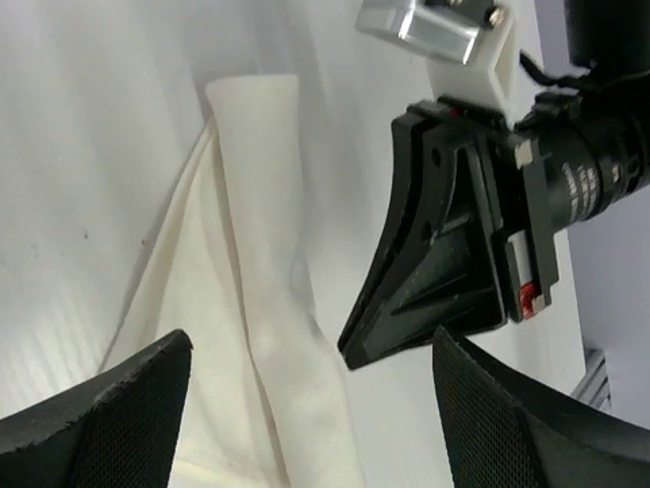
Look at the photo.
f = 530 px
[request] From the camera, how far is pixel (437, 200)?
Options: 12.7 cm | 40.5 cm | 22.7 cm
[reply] 22.7 cm
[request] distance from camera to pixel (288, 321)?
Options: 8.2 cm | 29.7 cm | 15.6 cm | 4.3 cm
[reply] 29.7 cm
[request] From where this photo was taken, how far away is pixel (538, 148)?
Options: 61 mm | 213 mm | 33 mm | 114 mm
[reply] 213 mm
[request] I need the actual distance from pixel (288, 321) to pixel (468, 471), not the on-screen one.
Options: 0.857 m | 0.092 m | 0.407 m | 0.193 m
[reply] 0.193 m
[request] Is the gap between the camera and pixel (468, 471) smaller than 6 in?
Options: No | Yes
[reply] Yes
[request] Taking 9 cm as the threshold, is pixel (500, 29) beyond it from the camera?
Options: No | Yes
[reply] Yes
